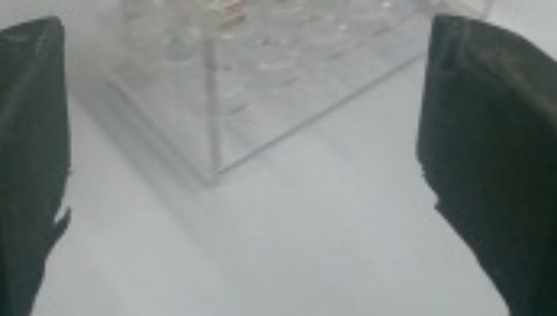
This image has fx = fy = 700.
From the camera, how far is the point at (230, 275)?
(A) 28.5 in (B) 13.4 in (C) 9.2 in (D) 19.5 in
(C)

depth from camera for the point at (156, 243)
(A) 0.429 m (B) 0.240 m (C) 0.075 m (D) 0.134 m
(B)

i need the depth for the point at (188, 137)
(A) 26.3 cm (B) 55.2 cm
(A)

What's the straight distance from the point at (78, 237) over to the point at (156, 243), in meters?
0.027 m

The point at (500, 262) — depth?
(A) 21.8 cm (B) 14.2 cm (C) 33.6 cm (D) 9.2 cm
(D)

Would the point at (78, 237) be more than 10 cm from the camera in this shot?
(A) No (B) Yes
(B)

